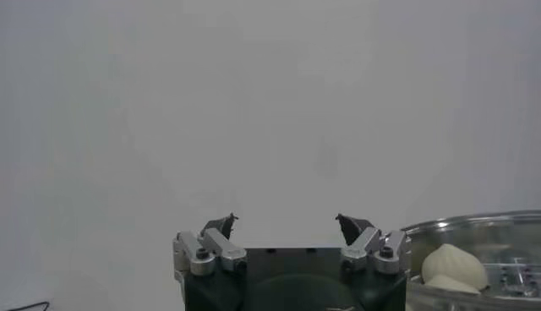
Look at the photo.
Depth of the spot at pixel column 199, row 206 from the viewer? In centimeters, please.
61
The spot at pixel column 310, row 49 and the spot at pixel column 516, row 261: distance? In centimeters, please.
52
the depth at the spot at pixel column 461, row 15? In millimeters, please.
658
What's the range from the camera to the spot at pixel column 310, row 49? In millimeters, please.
631
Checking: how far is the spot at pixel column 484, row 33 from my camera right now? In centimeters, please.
66
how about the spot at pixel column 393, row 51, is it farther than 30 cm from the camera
Yes
